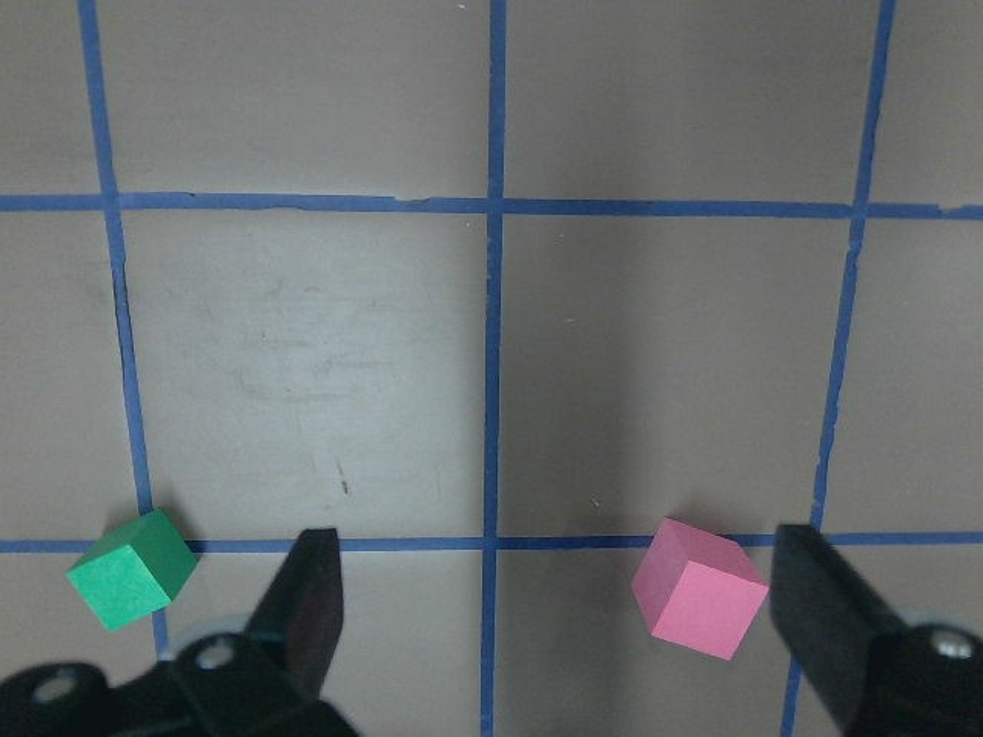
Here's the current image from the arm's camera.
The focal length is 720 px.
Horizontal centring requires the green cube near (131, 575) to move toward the right.
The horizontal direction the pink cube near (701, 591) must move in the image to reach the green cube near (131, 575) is left.
